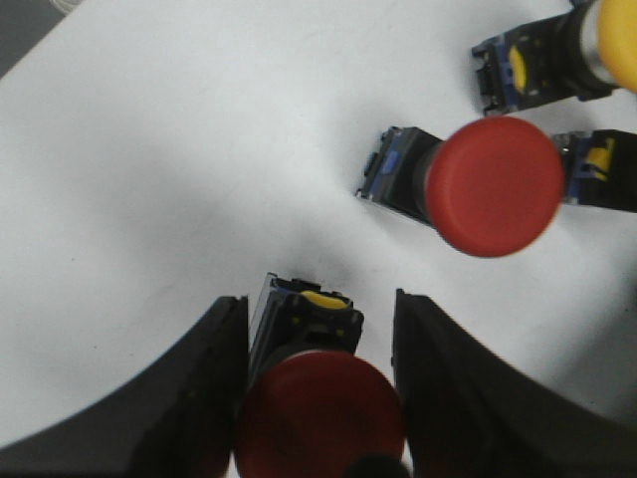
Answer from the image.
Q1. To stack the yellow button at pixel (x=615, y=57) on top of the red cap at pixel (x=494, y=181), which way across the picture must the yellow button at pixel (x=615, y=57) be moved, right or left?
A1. left

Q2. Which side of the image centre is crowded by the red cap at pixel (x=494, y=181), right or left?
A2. right

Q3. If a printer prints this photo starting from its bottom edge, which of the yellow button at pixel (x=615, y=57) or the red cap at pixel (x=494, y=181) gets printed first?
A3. the red cap

